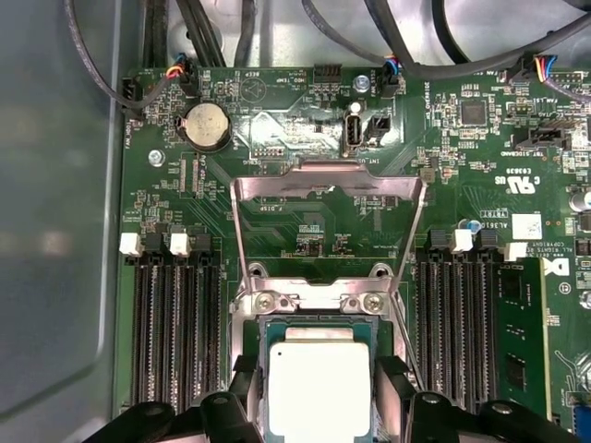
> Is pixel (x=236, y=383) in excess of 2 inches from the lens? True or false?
true
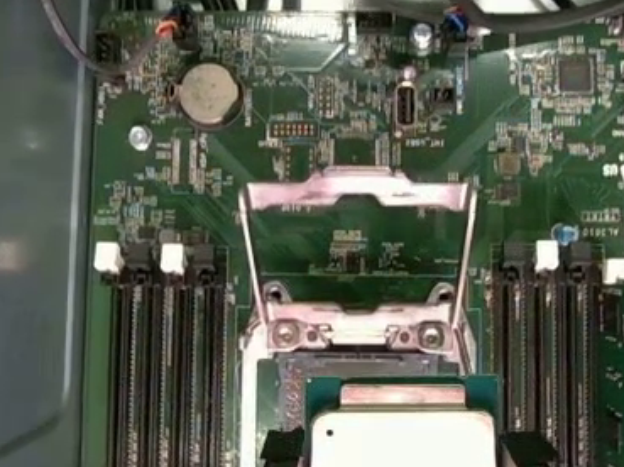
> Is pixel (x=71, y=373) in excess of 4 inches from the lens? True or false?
true
